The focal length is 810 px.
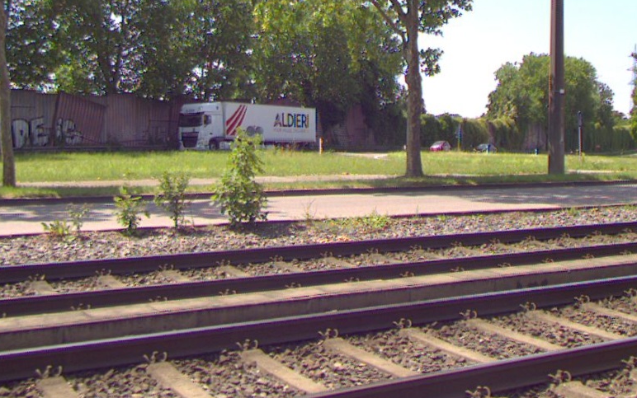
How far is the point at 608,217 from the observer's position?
12418 millimetres

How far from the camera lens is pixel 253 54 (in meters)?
73.2

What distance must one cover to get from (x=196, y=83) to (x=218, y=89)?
1.82 metres

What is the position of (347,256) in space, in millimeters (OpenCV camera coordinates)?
(322, 625, 9394)

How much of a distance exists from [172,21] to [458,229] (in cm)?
5280

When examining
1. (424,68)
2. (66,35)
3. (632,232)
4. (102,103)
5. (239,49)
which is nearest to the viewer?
(632,232)

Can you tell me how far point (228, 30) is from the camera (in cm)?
6643

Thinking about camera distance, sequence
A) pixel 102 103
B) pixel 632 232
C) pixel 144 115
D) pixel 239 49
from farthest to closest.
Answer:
pixel 239 49 > pixel 144 115 > pixel 102 103 > pixel 632 232

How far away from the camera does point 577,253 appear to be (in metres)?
8.76

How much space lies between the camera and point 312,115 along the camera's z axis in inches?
2960

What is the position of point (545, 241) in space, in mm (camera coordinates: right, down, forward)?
(2924, 519, 10817)

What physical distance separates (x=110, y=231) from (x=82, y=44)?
5141 cm

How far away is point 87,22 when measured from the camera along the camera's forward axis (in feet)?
174

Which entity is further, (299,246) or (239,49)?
(239,49)

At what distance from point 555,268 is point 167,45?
62.1m

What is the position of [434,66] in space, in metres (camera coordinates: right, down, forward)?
(3.47, -3.85, 24.43)

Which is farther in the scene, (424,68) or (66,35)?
(66,35)

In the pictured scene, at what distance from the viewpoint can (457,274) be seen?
24.6 ft

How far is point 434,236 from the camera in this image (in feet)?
34.8

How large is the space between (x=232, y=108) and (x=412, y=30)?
42.5 m

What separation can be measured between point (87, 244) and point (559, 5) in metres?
21.1

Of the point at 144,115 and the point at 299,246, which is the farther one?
the point at 144,115

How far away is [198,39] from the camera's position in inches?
2698
